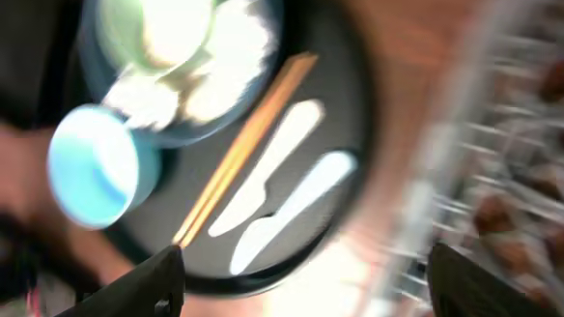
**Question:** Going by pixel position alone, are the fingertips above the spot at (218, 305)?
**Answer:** Yes.

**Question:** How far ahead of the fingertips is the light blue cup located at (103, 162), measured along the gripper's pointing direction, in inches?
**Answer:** About 9.9 inches along the axis.

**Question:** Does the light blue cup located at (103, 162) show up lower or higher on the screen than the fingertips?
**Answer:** The light blue cup located at (103, 162) is higher in the frame.

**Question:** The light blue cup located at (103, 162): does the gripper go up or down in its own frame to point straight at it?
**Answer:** It's down in the gripper's frame.

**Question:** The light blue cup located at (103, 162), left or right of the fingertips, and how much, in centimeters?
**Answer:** About 23.7 centimeters left.

